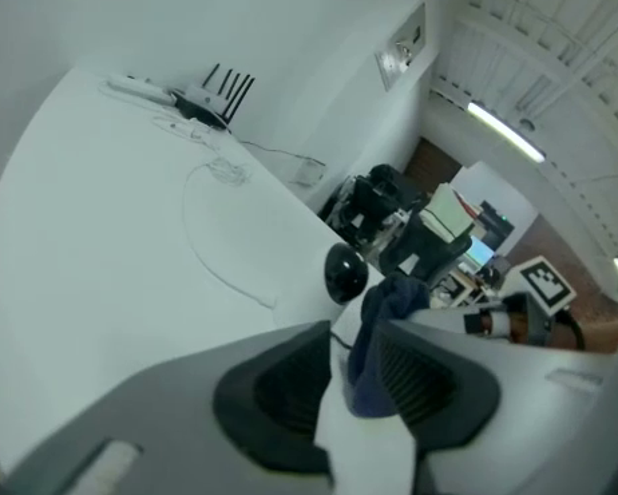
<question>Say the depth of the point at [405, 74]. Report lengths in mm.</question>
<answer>1173</answer>
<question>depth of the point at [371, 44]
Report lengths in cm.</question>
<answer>78.3</answer>
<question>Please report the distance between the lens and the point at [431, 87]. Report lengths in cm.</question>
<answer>218.0</answer>
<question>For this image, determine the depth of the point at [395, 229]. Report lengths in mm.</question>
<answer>2122</answer>
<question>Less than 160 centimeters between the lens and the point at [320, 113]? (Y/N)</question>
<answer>Y</answer>
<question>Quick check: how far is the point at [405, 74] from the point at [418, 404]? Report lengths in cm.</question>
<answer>198.9</answer>
